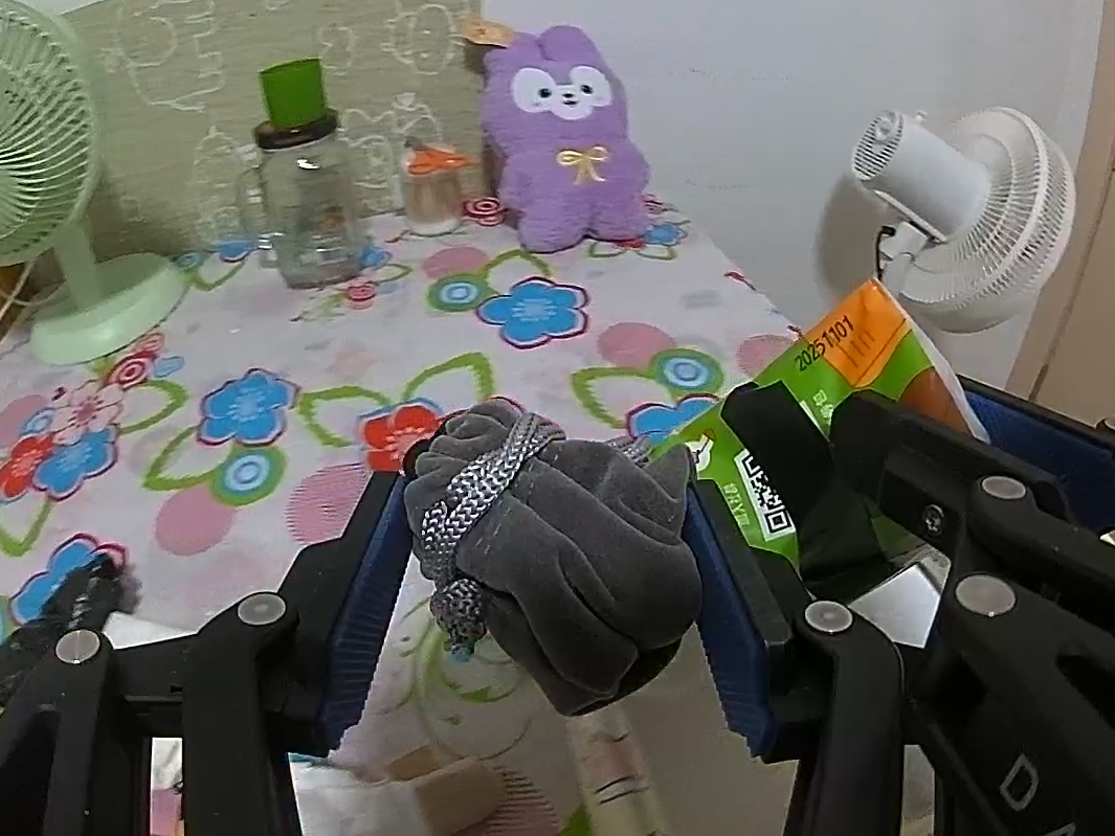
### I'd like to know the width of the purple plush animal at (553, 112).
About 11.5 cm

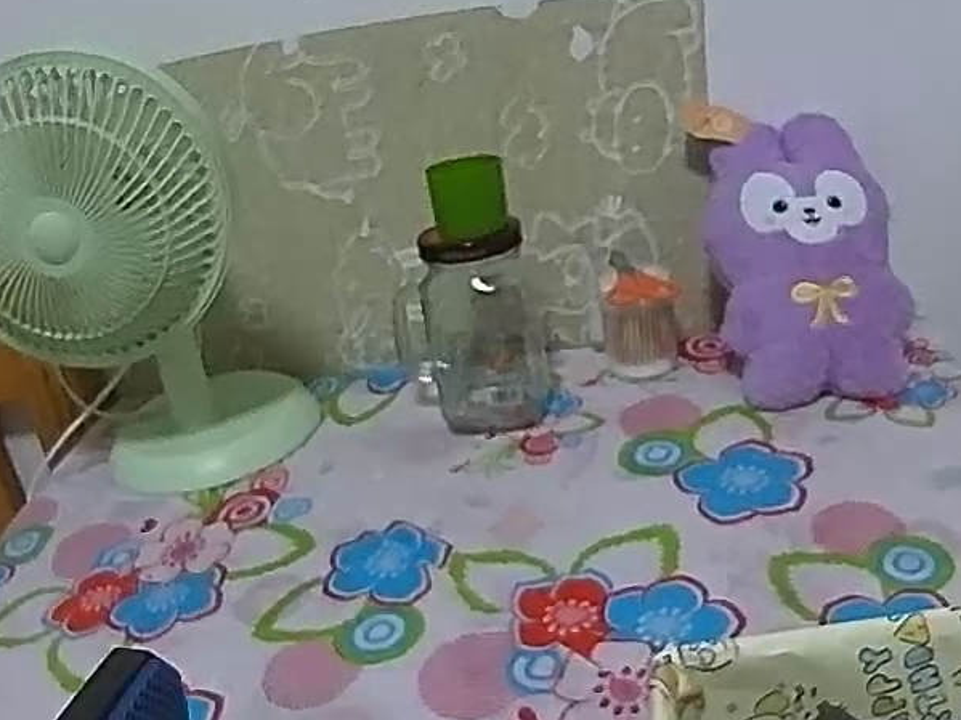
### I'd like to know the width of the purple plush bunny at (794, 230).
About 11.9 cm

